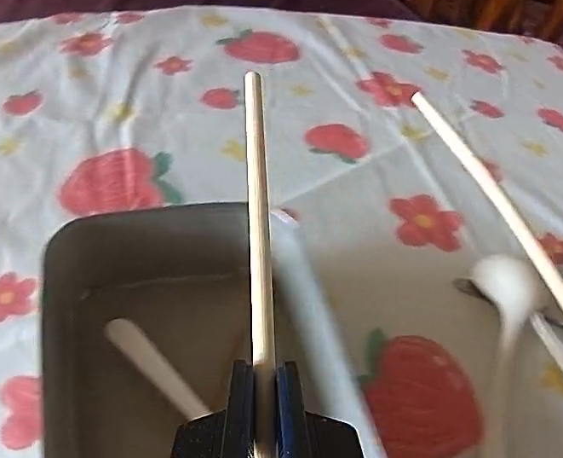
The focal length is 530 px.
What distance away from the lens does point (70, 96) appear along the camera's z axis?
0.406 metres

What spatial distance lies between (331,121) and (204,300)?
0.691 ft

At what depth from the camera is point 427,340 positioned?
282mm

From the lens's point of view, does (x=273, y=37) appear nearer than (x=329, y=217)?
No

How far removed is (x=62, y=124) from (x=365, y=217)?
0.785ft

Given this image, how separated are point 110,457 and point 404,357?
15.9 cm

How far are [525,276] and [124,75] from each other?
360 millimetres

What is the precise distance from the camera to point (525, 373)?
273mm

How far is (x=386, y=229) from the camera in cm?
34.2

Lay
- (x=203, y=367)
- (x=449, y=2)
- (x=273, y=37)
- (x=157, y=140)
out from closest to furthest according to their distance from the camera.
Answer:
(x=203, y=367) → (x=157, y=140) → (x=273, y=37) → (x=449, y=2)

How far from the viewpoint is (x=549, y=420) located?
25.2cm

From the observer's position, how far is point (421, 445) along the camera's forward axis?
0.236m

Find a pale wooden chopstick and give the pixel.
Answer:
(260, 256)

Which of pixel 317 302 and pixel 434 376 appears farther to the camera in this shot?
pixel 434 376

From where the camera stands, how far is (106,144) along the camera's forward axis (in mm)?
367

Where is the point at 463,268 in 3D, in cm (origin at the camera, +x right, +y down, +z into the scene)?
(11.9, 2.5, 32.7)

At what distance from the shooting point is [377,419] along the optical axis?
9.59 inches

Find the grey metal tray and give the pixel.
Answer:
(62, 315)

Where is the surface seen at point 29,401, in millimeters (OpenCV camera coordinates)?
(-121, 82, 222)
